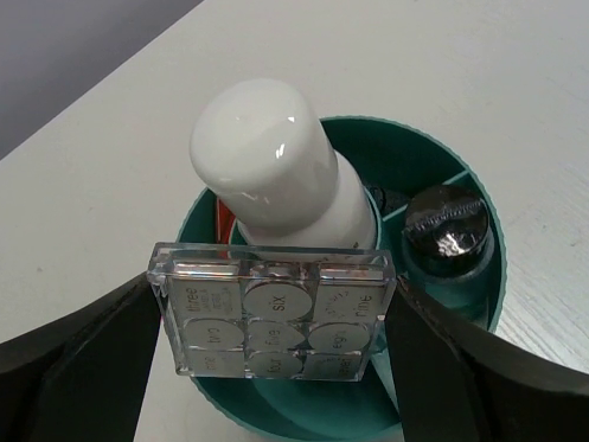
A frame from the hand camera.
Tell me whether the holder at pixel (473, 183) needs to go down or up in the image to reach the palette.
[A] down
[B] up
A
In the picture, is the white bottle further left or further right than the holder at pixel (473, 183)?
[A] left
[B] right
A
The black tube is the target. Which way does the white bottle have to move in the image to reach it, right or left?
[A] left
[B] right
B
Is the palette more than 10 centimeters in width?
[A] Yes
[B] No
B
